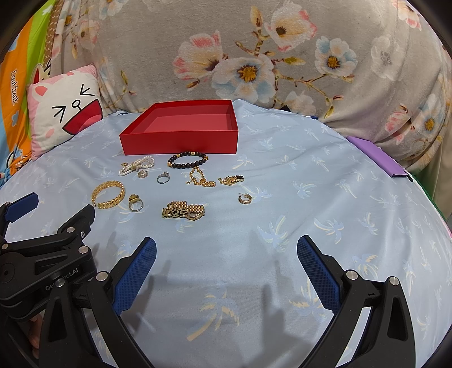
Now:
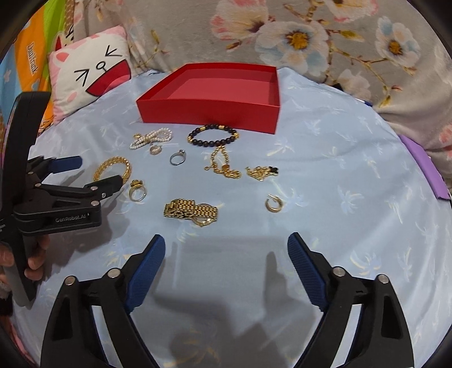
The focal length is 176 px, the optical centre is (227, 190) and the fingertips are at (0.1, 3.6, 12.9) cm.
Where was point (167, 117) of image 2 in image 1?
[146, 148]
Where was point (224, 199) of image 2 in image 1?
[207, 200]
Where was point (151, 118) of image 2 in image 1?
[132, 150]
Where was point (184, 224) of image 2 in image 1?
[180, 220]
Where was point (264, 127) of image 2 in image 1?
[227, 149]
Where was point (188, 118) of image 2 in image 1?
[164, 148]
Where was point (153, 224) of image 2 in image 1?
[154, 224]
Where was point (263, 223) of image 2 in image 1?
[239, 212]
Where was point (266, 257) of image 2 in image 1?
[248, 234]
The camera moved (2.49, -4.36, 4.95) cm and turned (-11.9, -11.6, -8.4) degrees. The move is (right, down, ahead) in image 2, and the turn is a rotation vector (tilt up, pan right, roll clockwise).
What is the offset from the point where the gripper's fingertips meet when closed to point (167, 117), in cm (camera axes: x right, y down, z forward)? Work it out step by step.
Match in image 1: (146, 148)
Lens distortion: too large to triangulate
Depth ≈ 26.7 cm
Right of the camera ≈ -10.1 cm
Down from the camera ≈ -12.4 cm
Offset = (right, down, depth) - fingertips = (-10.1, -12.4, 26.7) - (0.1, 3.6, 12.9) = (-10.2, -16.0, 13.8) cm
Would the fingertips close on that exact spot? no
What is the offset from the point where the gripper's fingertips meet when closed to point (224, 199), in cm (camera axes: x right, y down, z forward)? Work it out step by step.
Match in image 1: (207, 200)
Lens distortion: small
With the camera's turn undone = (207, 200) rotated by (11.9, 11.6, 8.4) degrees = (244, 163)
Shift in y = 163 - 199 = -36 px
Pixels from centre = 163 - 190 = -27 px
Depth = (focal length * move down - pixels from centre * move ahead) / shift = (176 * (-4.36) - (-27) * 4.95) / (-36) = (-767.36 - (-133.65)) / (-36) = -633.71 / (-36) = 17.6 cm
Right of the camera = (x - centre x) * depth / focal length = (224 - 227) * 17.6 / 176 = -0.3 cm
Down from the camera = (y - centre y) * depth / focal length = (199 - 190) * 17.6 / 176 = 0.9 cm
Offset = (right, down, depth) - fingertips = (-0.3, 0.9, 17.6) - (0.1, 3.6, 12.9) = (-0.4, -2.7, 4.7) cm
Would the fingertips close on that exact spot? no
